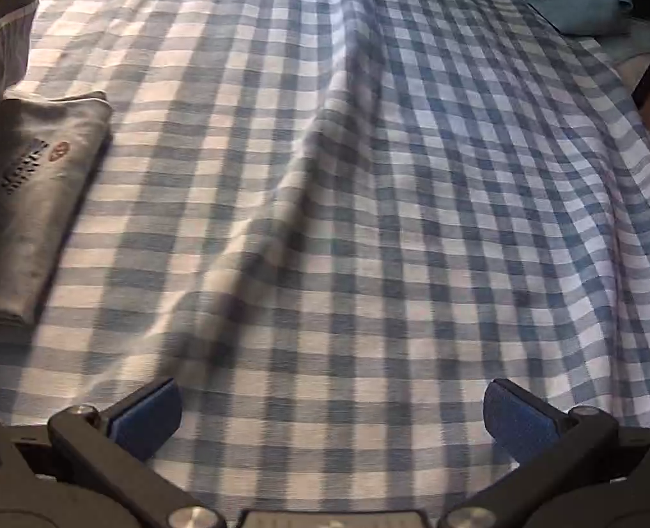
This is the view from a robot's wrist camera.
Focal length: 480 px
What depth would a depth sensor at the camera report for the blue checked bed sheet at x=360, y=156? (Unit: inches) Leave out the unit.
12.8
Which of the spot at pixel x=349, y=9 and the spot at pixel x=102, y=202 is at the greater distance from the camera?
spot at pixel x=349, y=9
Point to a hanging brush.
Not in view
